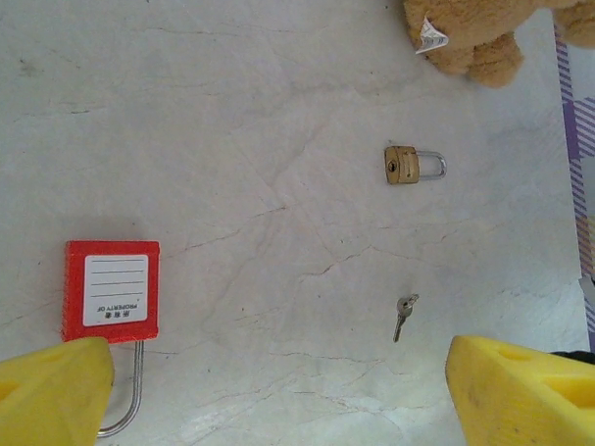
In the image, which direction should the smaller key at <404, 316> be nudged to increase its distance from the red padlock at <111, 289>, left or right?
Right.
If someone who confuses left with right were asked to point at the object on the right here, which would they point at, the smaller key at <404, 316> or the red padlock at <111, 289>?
The red padlock.
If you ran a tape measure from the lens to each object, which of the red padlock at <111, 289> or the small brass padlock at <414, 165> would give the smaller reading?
The red padlock.
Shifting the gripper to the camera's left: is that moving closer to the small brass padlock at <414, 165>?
No.
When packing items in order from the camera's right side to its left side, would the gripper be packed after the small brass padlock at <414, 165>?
Yes.
